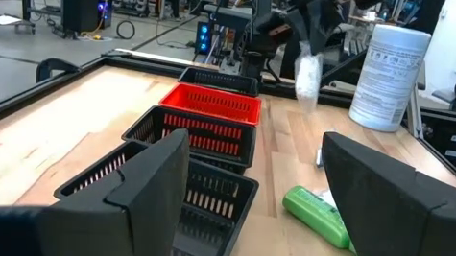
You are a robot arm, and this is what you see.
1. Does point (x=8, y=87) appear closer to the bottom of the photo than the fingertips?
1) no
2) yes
1
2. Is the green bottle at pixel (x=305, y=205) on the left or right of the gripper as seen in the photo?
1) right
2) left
1
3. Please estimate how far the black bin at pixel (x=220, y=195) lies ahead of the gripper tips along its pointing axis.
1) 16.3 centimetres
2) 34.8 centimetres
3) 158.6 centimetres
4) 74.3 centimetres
1
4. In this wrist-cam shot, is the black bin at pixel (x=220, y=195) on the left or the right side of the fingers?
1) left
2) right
1
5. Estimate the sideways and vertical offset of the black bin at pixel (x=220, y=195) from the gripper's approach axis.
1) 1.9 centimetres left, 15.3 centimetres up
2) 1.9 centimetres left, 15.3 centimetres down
2
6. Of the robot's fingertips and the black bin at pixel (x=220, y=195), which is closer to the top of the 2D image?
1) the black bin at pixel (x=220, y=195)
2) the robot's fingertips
2
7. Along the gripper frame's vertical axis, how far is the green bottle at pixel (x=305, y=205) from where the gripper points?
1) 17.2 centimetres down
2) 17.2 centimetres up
1
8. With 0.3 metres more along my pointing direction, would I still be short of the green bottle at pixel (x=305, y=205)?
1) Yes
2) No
2
